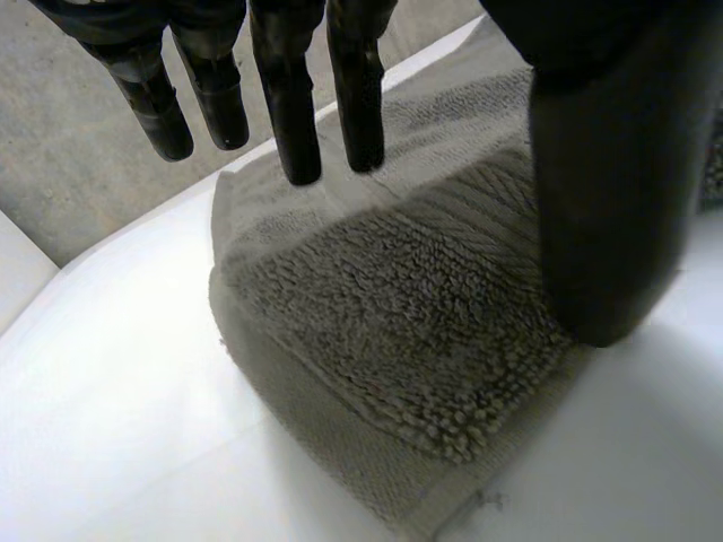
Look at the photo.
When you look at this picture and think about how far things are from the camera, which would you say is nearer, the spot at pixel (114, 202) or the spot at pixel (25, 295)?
The spot at pixel (25, 295) is closest.
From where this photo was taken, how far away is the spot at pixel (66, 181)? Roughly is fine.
I'd estimate 0.57m.
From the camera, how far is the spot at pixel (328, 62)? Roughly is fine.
Looks like 0.60m.
